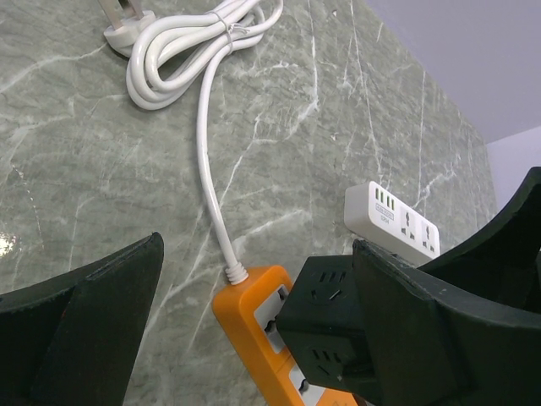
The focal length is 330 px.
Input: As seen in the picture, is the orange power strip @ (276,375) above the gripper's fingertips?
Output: Nope
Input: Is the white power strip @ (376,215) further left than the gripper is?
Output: Nope
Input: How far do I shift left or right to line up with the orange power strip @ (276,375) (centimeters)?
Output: Right 1.1 centimeters
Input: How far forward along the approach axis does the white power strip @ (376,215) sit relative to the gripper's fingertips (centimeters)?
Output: 12.7 centimeters
